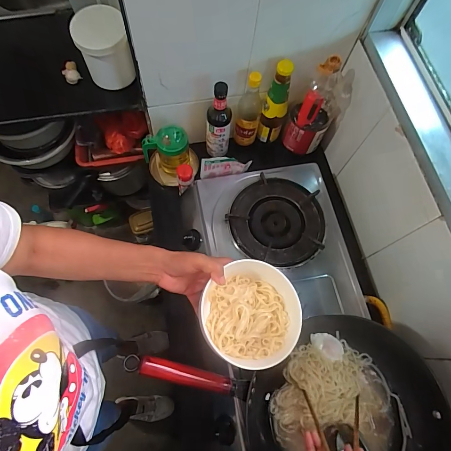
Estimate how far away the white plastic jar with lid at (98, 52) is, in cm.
75.5
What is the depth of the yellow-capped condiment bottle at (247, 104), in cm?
81.9
